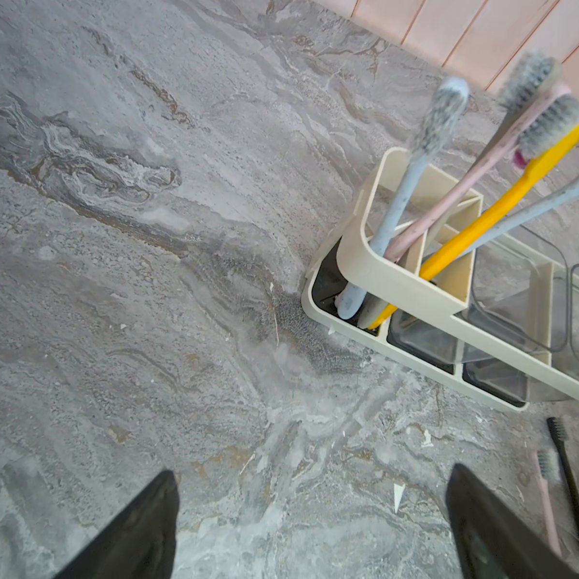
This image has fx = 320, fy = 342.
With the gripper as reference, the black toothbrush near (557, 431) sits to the right.
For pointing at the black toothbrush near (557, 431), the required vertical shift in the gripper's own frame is down.
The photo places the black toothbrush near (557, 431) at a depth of 0.31 meters.
